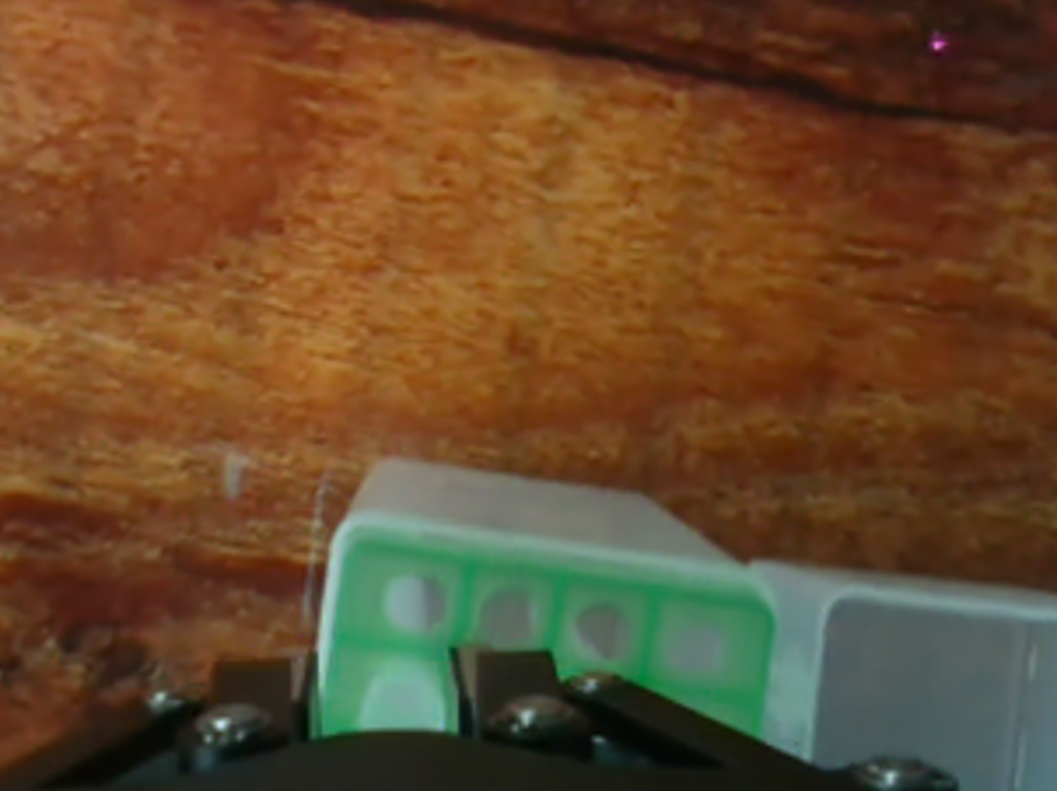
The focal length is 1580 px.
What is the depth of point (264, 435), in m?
0.435
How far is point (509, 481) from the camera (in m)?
0.418
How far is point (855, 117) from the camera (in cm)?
43.8
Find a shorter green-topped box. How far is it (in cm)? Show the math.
Position in the image: (484, 558)
Edge pixels: (327, 596), (764, 596)
Span in pixels = 764 - 327 = 437 px
True span: about 8.4 cm
Depth = focal length * true span / span in pixels = 1580 * 8.4 / 437 = 30.4 cm
